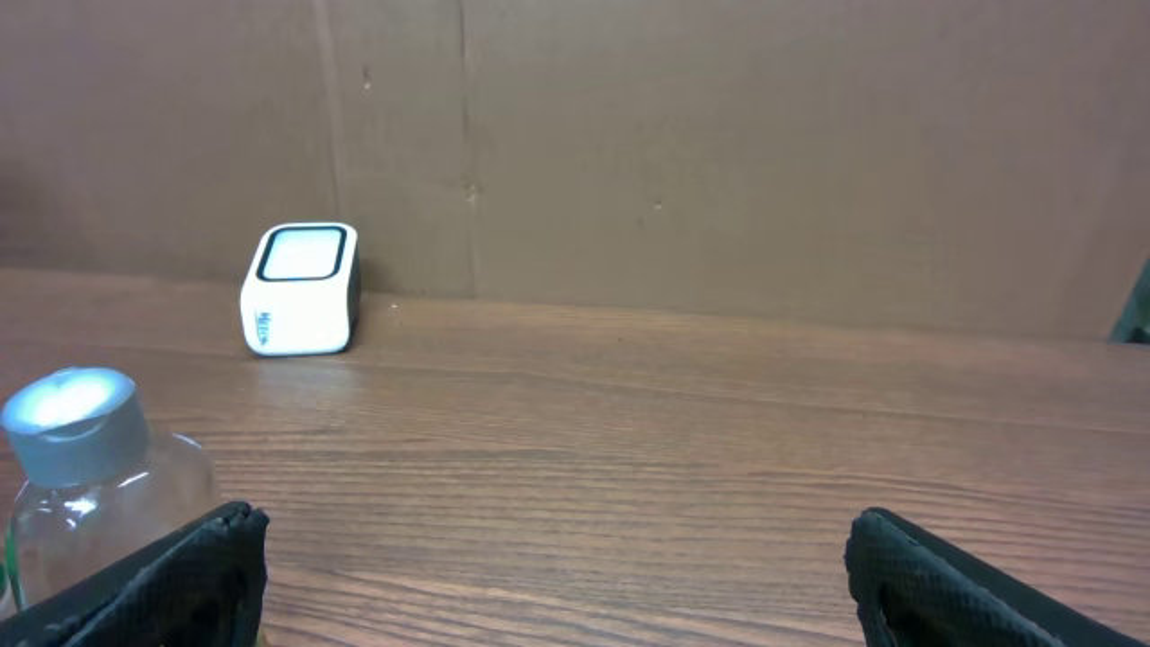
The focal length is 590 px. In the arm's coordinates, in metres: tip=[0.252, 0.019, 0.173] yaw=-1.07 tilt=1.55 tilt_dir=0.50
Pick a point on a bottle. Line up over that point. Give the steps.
Bottle: pixel (121, 478)
Going straight down, the gripper lands: below the image
Error right in the image ≈ -0.138 m
Error up in the image ≈ 0.067 m
Image right, in the arm's axes = (cos(yaw), sin(yaw)) = (cos(-1.07), sin(-1.07)) = (0.480, -0.877)
Image up, in the arm's axes = (-sin(yaw), cos(yaw)) = (0.877, 0.480)
Move = error right × image right + error up × image up = -0.138 × (0.480, -0.877) + 0.067 × (0.877, 0.480) = (-0.007, 0.153) m
Target = tip + move = (0.252, 0.019) + (-0.007, 0.153) = (0.245, 0.172) m
Length of the move = √((-0.007)² + 0.153²) = 0.153 m
Lined up to begin with (within 0.02 m)? 0.153 ≥ 0.02, so no
